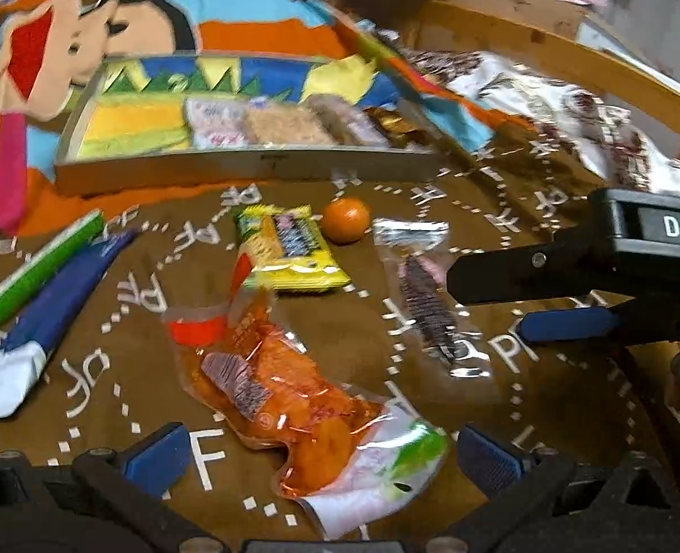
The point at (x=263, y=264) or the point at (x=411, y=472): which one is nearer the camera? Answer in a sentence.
It's the point at (x=411, y=472).

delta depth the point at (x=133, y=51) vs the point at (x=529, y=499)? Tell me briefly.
Around 38.3cm, I think.

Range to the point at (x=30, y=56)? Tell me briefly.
Maybe 35.3cm.

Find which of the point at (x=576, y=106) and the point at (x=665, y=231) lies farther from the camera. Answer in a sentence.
The point at (x=576, y=106) is further.

